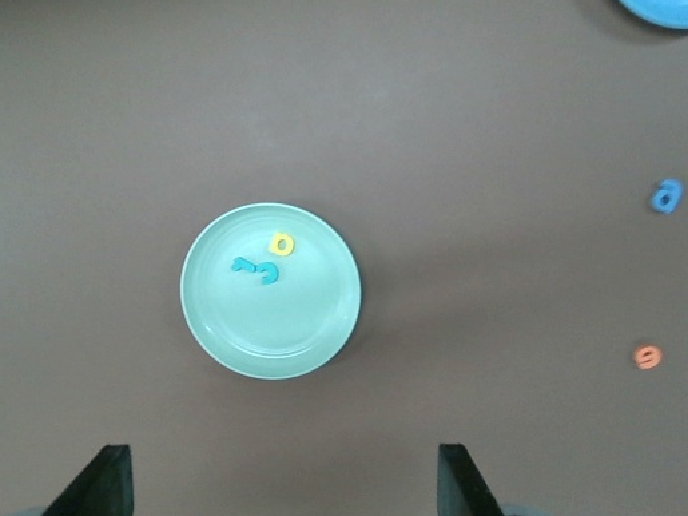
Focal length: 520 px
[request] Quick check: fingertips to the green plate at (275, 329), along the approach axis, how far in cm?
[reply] Around 42.4 cm forward.
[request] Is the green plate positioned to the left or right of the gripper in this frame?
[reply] My answer: left.
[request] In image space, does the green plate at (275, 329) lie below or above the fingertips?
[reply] In the frame, the green plate at (275, 329) is above the fingertips.
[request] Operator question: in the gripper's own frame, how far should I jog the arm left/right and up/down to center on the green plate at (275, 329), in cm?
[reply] Move 4.0 cm left and 5.4 cm down.
